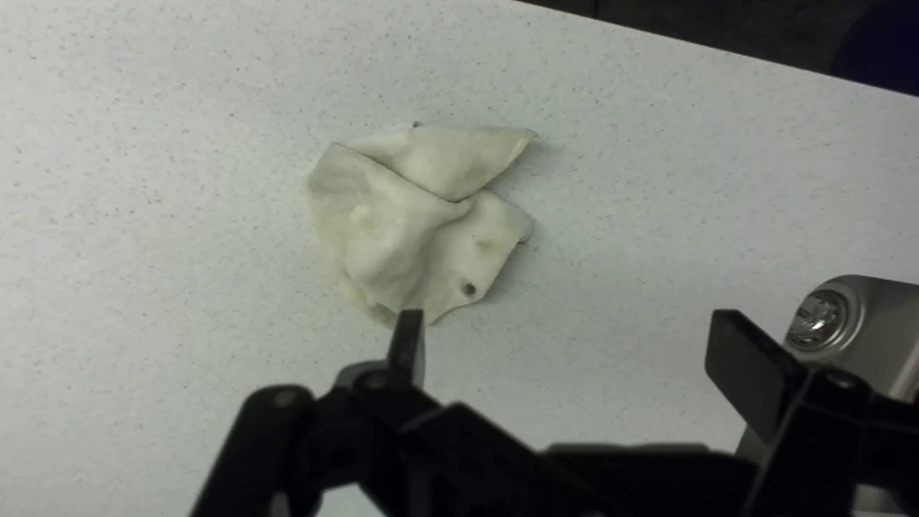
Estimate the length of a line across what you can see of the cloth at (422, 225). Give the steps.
Physical size ≈ 16.2 cm
Endpoints: (316, 225), (531, 227)
Apparent size = √((531 − 316)² + (227 − 225)²) = 215 px
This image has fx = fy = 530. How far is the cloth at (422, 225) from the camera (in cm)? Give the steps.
Depth = focal length × physical size / apparent size = 530 × 16.2 / 215 = 39.9 cm
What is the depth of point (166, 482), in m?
0.468
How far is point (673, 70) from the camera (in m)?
0.387
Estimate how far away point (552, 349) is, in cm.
46.0
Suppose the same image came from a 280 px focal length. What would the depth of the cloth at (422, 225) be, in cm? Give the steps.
Depth = focal length × physical size / apparent size = 280 × 16.2 / 215 = 21.1 cm
